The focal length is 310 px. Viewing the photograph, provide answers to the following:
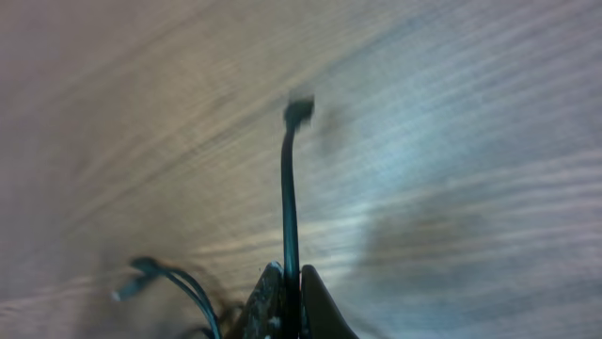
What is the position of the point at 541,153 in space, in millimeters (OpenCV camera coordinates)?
(147, -9, 183)

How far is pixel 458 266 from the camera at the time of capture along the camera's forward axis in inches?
7.68

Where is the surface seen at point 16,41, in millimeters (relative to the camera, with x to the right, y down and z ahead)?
(-354, -158, 380)

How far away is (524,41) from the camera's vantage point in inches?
7.46

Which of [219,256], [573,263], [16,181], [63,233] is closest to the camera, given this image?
[573,263]

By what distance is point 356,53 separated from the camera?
22.7cm

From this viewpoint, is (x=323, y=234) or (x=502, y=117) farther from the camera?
(x=323, y=234)

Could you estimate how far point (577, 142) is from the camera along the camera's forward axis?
17.7cm

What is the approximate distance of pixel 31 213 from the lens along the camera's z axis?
349 mm

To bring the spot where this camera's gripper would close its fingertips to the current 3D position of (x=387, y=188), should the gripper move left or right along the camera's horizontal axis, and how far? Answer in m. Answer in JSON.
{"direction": "right", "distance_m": 0.062}

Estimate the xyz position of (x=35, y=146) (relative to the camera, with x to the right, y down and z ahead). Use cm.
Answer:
(-30.8, -2.5, 35.4)

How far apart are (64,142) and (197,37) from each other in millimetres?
199

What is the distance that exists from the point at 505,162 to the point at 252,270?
196 millimetres

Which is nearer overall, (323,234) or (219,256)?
(323,234)

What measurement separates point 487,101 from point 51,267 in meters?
0.444

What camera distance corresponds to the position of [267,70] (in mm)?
252

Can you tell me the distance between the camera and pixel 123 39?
31.3 centimetres

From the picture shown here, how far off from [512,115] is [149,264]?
0.313 metres

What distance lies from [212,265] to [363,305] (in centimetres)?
12.9

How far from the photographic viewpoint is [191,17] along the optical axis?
28.4cm

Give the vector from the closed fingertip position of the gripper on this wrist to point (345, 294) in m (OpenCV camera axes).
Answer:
(0.034, 0.056, 0.124)

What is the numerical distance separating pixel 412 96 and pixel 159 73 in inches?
9.14

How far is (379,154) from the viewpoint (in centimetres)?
21.6

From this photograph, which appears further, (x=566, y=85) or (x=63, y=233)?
(x=63, y=233)

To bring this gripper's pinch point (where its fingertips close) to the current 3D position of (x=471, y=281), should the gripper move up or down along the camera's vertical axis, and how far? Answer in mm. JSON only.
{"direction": "down", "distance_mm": 37}

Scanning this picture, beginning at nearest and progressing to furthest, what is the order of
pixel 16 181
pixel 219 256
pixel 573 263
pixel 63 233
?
pixel 573 263, pixel 219 256, pixel 63 233, pixel 16 181

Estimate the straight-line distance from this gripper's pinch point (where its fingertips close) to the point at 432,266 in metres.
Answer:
0.141
